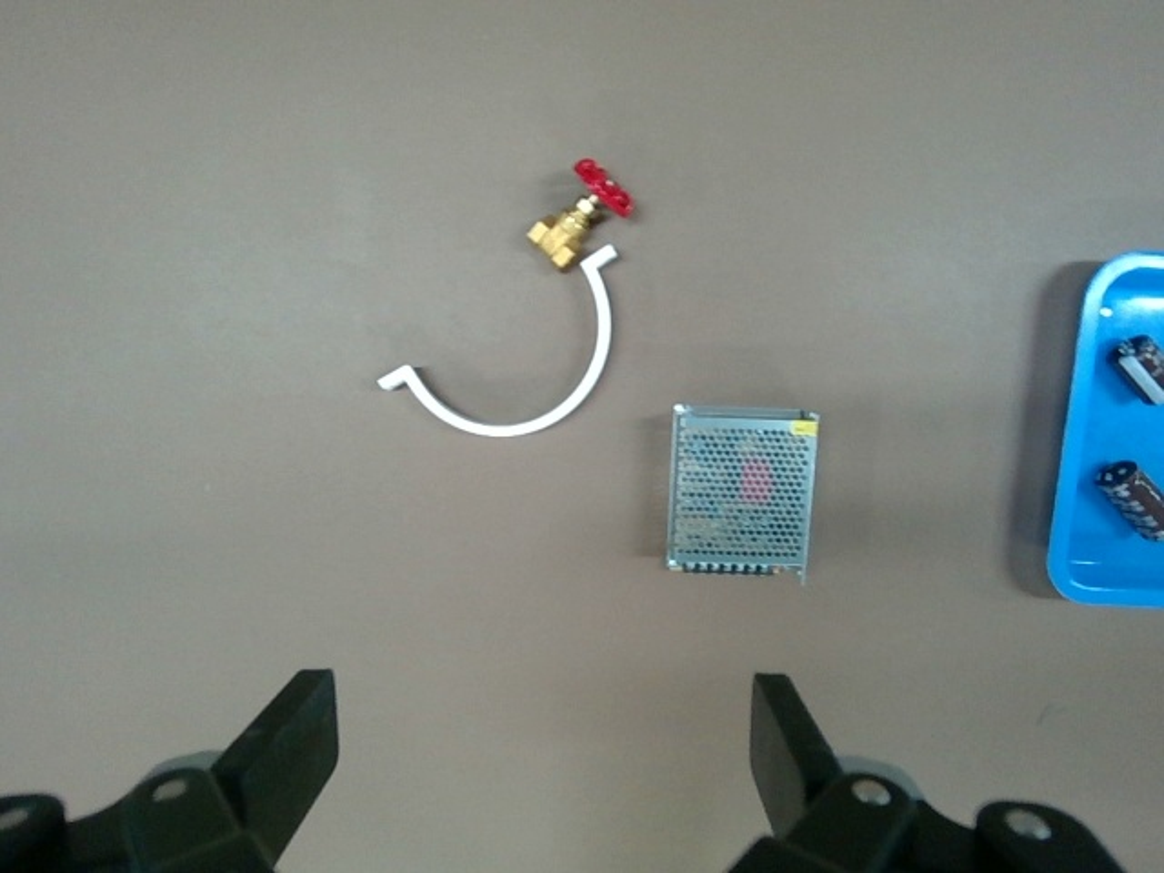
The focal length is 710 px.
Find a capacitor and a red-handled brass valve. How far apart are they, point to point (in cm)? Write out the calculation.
Capacitor: pixel (1121, 481), depth ≈ 52.7 cm
Red-handled brass valve: pixel (559, 235), depth ≈ 50.4 cm
Gap across the image ≈ 45.9 cm
Depth gap = 52.7 − 50.4 = 2.3 cm
Straight-line distance = √(gap across the image² + depth gap²) = √(45.9² + 2.3²) = 46.0 cm
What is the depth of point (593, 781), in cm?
59.0
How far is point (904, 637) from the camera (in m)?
0.572
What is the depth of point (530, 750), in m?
0.586
